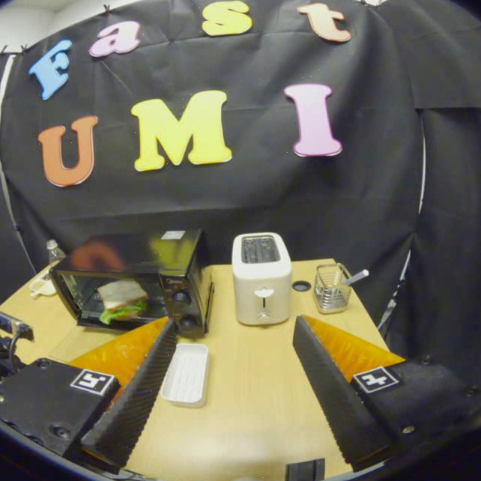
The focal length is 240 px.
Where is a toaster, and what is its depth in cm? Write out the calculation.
Pixel: (260, 255)
Opposite edges: (234, 280), (291, 276)
Size in pixels = √((291 - 234)² + (280 - 276)²) = 57 px
Actual size ≈ 10.9 cm
Distance = focal length · actual size / size in pixels = 240 · 10.9 / 57 = 45.9 cm
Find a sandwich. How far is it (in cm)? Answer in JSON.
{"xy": [123, 296], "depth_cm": 50.3}
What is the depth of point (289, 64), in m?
0.613
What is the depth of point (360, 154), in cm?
68.1
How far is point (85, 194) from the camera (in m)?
0.827
